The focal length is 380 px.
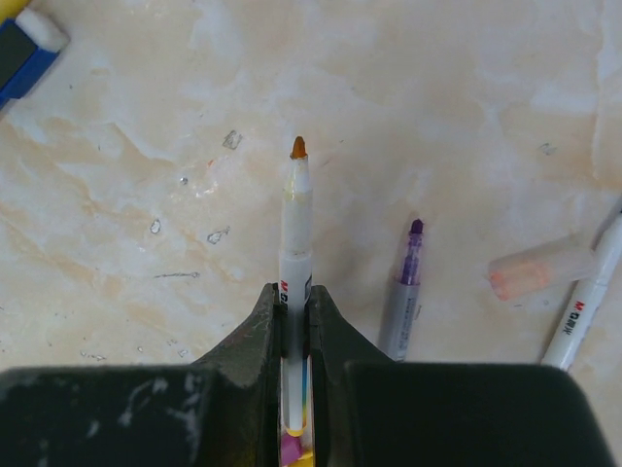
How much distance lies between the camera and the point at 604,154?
0.148 metres

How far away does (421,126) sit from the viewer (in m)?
0.144

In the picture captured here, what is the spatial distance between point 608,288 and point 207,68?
18.8 cm

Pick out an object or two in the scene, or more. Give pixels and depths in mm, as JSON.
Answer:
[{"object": "orange-tipped pen", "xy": [296, 219], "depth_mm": 104}]

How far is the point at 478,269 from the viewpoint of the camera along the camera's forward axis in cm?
16.0

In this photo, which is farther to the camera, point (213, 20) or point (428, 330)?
point (428, 330)

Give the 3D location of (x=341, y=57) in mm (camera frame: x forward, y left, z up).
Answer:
(137, -11, 65)

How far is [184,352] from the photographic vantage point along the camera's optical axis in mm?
169

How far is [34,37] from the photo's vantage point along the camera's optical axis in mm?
125

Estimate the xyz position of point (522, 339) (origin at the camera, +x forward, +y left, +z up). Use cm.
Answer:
(16.9, -9.5, -4.6)

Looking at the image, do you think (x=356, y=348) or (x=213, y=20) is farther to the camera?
(x=213, y=20)

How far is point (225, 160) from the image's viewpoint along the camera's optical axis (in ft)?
0.482

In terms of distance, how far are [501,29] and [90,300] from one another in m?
0.194

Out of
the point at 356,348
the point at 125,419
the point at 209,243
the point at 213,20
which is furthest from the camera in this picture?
the point at 209,243

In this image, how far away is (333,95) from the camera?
0.141 m

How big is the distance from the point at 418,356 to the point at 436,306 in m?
0.025

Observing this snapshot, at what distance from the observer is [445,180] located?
0.150 m

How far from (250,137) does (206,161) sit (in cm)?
1.9
